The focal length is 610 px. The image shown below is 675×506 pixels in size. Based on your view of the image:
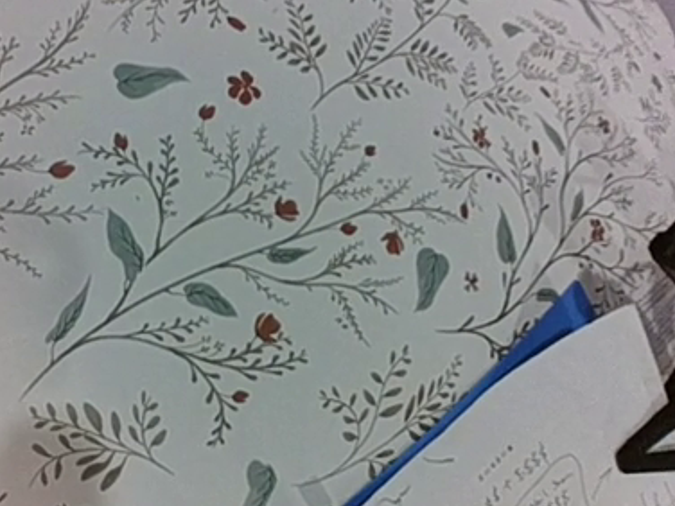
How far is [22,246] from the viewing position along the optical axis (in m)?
0.21

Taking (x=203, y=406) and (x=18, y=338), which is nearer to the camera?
(x=18, y=338)

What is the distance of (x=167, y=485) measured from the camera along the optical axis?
0.21 metres

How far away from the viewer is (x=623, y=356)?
327mm

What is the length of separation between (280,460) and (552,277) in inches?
7.60

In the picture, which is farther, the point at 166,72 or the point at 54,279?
the point at 166,72

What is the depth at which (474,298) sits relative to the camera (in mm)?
306

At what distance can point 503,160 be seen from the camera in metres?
0.34

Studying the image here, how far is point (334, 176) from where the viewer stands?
28.3cm

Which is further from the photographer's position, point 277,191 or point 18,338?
point 277,191

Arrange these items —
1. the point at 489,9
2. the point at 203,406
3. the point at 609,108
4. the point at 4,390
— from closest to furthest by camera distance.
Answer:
the point at 4,390
the point at 203,406
the point at 489,9
the point at 609,108

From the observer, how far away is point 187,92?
0.844 feet

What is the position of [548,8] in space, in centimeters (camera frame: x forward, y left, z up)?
(42.3, -16.3, 18.4)

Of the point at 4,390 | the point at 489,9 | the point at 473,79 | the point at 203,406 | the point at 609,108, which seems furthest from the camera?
the point at 609,108

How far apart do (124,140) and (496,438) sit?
219 millimetres

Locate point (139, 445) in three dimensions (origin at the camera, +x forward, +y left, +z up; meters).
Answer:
(0.209, 0.072, -0.071)

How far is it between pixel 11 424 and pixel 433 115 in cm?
25.5

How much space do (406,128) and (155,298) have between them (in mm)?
160

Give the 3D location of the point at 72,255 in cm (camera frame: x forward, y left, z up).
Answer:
(21.5, 9.9, -0.1)

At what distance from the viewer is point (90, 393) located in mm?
206

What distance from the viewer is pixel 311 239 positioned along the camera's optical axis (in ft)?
0.88

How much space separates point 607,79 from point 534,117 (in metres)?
0.12

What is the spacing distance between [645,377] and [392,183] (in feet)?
0.62
